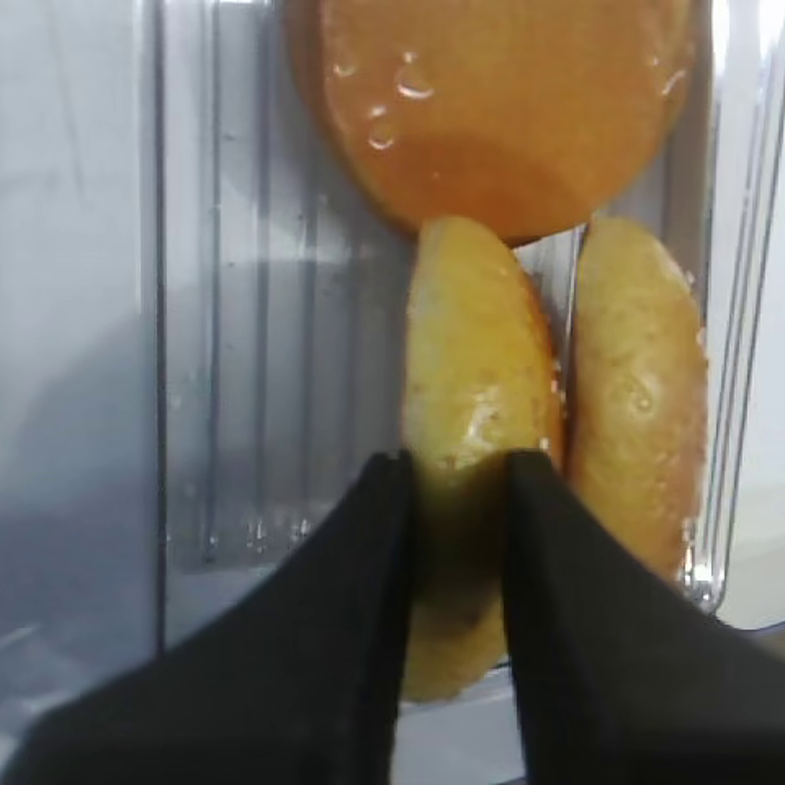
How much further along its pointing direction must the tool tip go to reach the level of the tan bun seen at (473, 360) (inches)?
The tan bun seen at (473, 360) is 0.4 in ahead.
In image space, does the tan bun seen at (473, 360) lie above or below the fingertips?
In the picture, the tan bun seen at (473, 360) is above the fingertips.
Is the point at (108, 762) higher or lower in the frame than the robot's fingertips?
In the frame, the point at (108, 762) appears lower than the robot's fingertips.
